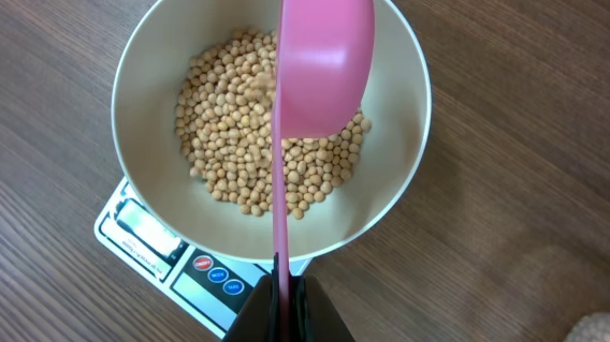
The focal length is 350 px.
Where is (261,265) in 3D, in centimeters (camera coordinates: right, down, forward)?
(-3.1, 6.7, 24.8)

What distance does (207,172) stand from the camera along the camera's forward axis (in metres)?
0.226

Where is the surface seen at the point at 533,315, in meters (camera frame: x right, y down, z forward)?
(0.166, 0.106, 0.261)

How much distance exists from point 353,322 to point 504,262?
121mm

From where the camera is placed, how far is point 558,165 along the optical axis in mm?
273

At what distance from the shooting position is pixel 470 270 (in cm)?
26.6

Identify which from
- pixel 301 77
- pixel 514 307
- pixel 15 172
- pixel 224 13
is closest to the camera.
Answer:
pixel 301 77

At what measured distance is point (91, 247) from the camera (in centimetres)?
27.5

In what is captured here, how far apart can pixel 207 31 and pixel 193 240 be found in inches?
5.37

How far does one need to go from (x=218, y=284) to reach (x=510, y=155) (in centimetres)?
24.2

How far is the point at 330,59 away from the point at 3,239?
0.321 meters

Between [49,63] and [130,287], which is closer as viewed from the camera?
[130,287]

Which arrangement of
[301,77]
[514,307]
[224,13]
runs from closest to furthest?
[301,77] → [224,13] → [514,307]

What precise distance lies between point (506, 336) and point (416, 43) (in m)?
0.222

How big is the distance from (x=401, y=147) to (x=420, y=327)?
0.150 meters

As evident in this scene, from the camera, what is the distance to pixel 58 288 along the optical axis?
27.2cm

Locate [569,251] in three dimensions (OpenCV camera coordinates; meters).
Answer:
(0.196, 0.060, 0.266)

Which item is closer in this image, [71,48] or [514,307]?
[514,307]

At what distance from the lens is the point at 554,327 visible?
10.24 inches

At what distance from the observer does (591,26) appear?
0.933 ft

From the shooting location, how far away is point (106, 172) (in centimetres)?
28.1

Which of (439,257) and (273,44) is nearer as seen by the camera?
(273,44)

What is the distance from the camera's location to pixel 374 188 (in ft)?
0.660
